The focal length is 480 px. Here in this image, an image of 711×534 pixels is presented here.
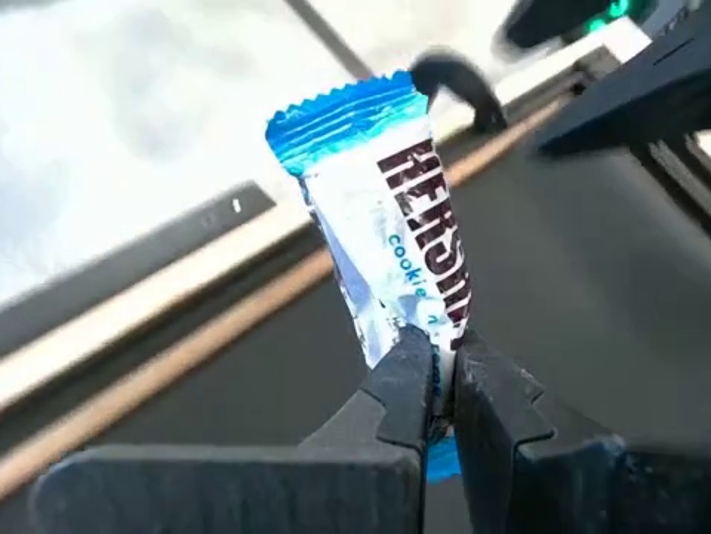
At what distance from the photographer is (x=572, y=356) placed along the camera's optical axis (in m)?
0.360

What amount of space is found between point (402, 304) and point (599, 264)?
36.6 centimetres

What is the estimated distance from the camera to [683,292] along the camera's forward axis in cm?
40.7

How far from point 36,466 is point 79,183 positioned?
1.160m

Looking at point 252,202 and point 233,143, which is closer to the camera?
point 252,202

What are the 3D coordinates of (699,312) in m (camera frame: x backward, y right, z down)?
(-0.402, 0.310, 0.041)

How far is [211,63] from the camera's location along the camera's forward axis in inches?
58.96

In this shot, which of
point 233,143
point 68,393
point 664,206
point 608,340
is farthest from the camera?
point 233,143

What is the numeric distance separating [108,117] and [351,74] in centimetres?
74.4

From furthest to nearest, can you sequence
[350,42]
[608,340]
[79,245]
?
[350,42]
[79,245]
[608,340]

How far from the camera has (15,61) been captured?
4.442 ft

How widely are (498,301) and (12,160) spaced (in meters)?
1.316

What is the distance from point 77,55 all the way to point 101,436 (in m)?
1.467

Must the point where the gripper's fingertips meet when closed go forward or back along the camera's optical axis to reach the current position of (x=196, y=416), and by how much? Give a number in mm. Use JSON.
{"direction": "forward", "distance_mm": 180}

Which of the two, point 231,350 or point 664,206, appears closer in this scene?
point 231,350

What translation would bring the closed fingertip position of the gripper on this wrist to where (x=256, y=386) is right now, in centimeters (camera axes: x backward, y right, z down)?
(-19.5, -8.0, 5.4)

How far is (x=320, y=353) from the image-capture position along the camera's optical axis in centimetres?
32.0

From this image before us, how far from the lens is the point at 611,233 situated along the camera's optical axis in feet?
1.368

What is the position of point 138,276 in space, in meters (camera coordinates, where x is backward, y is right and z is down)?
(-0.646, -0.280, 0.013)

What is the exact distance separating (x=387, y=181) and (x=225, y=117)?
145.0 centimetres

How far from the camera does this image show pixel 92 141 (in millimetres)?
1304

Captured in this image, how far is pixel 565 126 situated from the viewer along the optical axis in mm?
126

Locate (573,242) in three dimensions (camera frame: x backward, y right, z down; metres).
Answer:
(-0.406, 0.192, -0.021)

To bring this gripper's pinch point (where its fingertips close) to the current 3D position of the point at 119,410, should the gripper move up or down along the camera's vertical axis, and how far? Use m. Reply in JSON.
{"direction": "down", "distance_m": 0.060}

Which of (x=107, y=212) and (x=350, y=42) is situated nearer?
(x=107, y=212)

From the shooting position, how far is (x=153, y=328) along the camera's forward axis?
29.5 cm

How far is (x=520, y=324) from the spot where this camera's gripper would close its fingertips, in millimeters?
277
